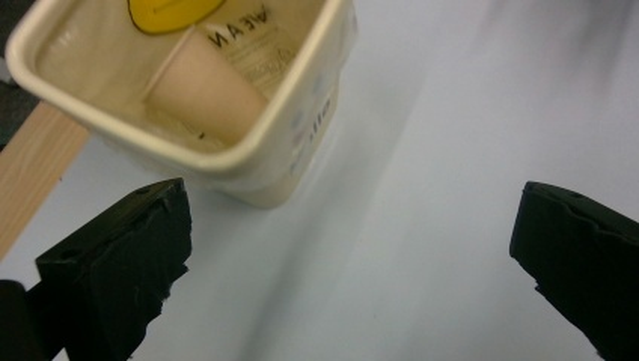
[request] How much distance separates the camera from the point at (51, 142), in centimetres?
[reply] 34.1
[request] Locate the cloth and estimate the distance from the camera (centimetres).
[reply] can't see any cloth
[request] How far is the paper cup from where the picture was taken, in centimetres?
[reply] 24.0
